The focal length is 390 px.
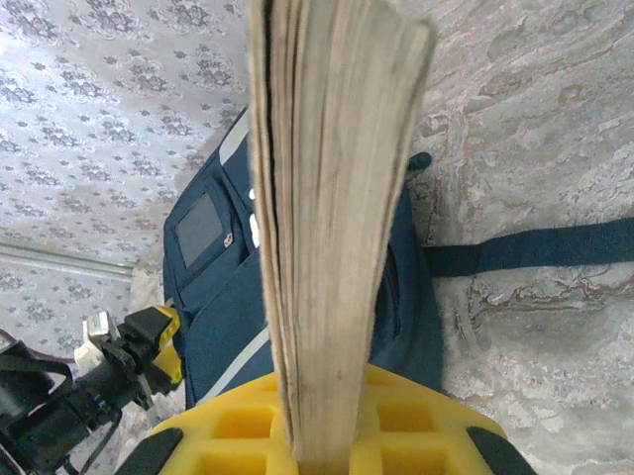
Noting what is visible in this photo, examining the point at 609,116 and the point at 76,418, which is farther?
the point at 76,418

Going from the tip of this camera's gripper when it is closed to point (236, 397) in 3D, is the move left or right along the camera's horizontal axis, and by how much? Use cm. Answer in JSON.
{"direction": "left", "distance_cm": 1.7}

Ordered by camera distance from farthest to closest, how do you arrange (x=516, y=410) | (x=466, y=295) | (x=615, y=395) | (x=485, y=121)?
(x=485, y=121)
(x=466, y=295)
(x=516, y=410)
(x=615, y=395)

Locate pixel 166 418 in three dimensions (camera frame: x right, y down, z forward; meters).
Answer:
(-0.231, 0.275, 0.585)

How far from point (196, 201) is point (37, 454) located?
31.4 cm

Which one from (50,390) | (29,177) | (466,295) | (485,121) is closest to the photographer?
(466,295)

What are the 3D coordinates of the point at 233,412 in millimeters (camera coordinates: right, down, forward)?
(-16, 32, 71)

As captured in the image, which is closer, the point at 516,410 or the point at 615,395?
the point at 615,395

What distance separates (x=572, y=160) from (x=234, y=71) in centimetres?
42.3

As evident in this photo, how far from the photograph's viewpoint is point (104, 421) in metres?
0.404

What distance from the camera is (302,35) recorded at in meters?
0.048

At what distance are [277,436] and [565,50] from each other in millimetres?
316

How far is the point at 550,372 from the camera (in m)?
0.226

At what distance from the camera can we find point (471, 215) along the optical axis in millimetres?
290

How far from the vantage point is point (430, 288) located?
0.281m

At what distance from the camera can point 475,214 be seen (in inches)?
11.32

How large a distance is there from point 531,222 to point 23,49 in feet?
1.884

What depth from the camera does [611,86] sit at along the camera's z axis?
9.41 inches

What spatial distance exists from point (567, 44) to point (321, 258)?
0.306 metres

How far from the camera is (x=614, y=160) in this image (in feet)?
0.750

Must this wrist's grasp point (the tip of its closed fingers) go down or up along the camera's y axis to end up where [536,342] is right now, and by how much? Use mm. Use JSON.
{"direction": "down", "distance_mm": 29}

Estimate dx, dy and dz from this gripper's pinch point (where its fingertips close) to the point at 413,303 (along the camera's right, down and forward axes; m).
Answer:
(0.063, 0.009, 0.167)

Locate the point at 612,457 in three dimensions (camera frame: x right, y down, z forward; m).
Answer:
(0.151, 0.113, 0.197)

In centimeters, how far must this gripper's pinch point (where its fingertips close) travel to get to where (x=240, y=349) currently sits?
28.4

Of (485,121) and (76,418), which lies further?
(76,418)

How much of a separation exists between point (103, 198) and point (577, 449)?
29.99 inches

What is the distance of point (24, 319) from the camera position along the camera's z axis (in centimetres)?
76.2
